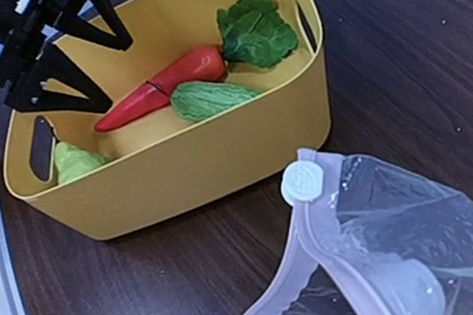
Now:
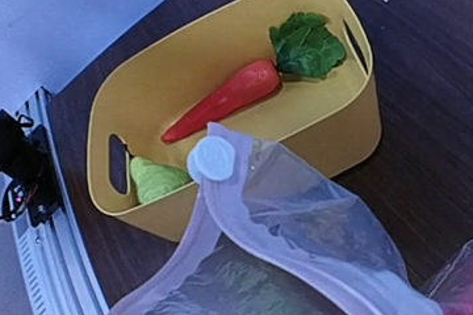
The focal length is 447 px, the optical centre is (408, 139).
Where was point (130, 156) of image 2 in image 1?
[56, 141]
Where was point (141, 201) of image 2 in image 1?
[57, 186]
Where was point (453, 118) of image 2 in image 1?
[412, 116]
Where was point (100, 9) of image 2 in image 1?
out of view
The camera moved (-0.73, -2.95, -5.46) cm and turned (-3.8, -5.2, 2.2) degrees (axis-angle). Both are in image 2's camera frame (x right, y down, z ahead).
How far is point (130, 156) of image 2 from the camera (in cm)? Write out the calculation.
In image 1: (56, 141)
Lens distortion: too large to triangulate
Estimated depth ~ 43.7 cm
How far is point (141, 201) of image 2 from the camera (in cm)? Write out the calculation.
In image 1: (57, 186)
Lens distortion: too large to triangulate
Estimated depth ~ 40.6 cm
